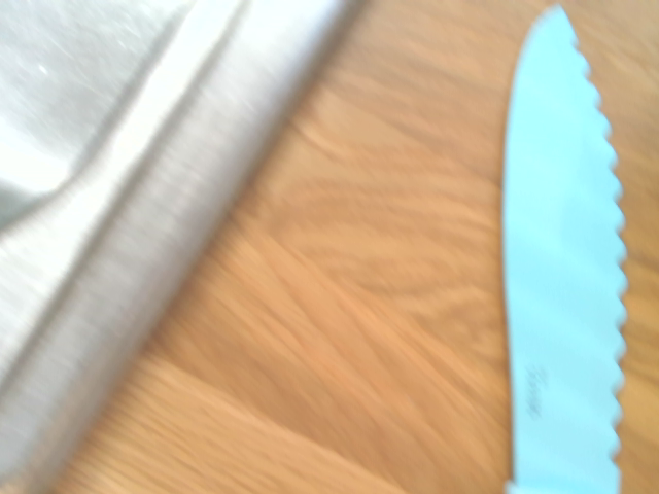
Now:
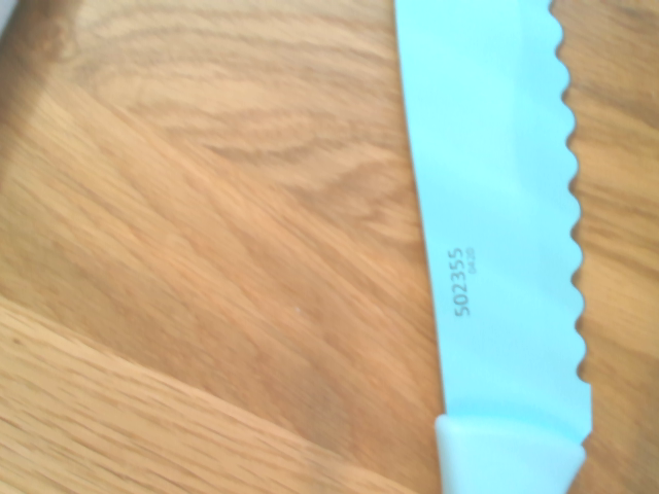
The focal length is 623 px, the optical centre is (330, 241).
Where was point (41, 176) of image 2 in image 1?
[236, 295]
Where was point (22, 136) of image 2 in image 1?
[225, 268]
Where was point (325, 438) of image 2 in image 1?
[420, 492]
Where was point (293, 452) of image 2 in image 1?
out of view
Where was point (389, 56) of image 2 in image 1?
[494, 226]
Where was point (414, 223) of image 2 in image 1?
[501, 346]
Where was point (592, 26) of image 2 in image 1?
[644, 215]
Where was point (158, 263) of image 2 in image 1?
[313, 362]
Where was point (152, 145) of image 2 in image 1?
[317, 278]
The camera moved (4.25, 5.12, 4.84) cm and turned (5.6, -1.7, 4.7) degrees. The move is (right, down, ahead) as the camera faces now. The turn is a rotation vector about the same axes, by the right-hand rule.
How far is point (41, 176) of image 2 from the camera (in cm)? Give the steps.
Same point in image 1: (236, 295)
Lens distortion: small
Corrected for the turn = (236, 295) rotated by (-5.6, 1.7, -4.7) degrees = (261, 364)
Shift in x = 261 − 41 = 220 px
Pixels from centre = 261 − 330 = -69 px
Depth = (focal length × move right − pixels from centre × move ahead) ÷ shift = (623 × 4.25 − (-69) × 4.84) ÷ 220 = (2647.75 − (-333.96)) ÷ 220 = 2981.71 ÷ 220 = 13.6 cm
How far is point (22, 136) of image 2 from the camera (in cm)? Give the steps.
Same point in image 1: (225, 268)
Lens distortion: small
Corrected for the turn = (225, 268) rotated by (-5.6, 1.7, -4.7) degrees = (248, 337)
Shift in x = 248 − 22 = 226 px
Pixels from centre = 248 − 330 = -82 px
Depth = (focal length × move right − pixels from centre × move ahead) ÷ shift = (623 × 4.25 − (-82) × 4.84) ÷ 226 = (2647.75 − (-396.88)) ÷ 226 = 3044.63 ÷ 226 = 13.5 cm
